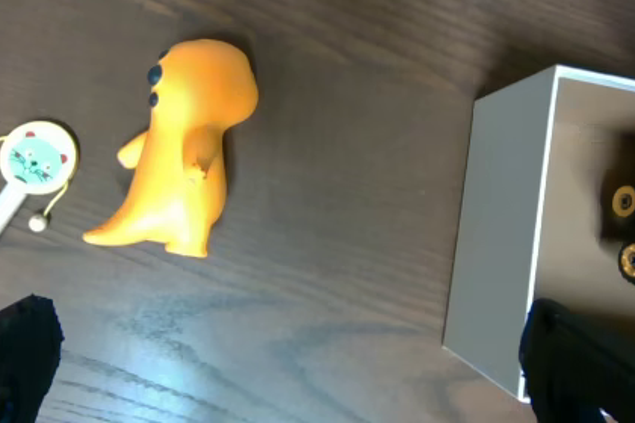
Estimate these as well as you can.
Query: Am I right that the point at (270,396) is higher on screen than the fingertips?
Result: No.
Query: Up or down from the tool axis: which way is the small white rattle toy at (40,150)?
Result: Shift down.
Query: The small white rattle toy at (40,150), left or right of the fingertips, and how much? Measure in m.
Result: That's 0.167m to the left.
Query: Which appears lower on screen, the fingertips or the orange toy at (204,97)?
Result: The fingertips are lower in the image.
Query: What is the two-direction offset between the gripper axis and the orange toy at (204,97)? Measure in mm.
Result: Move 48mm to the left and 29mm down.
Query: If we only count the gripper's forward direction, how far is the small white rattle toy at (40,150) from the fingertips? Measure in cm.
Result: Something like 23.1cm.
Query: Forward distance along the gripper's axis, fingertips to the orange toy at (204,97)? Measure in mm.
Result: Still 211mm.
